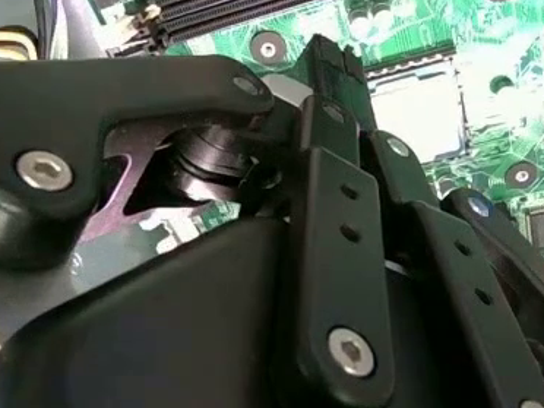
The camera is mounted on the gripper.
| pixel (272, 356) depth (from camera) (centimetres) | 7.1 |
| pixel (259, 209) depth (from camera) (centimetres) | 11.5 |
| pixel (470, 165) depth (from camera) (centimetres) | 21.4 |
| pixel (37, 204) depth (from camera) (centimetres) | 7.0 |
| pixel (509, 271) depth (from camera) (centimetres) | 11.7 |
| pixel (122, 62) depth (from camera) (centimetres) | 10.3 |
